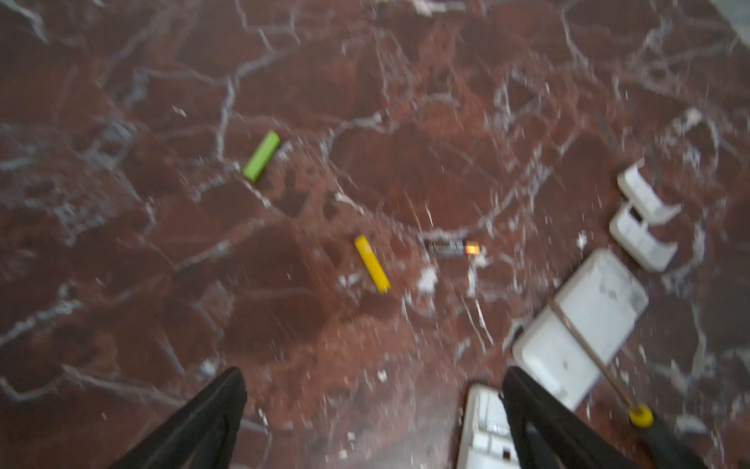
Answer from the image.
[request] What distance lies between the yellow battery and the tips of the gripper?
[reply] 12.6 cm
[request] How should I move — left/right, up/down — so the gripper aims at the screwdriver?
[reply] right by 21.4 cm, down by 12.8 cm
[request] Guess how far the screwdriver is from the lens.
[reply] 18.8 cm
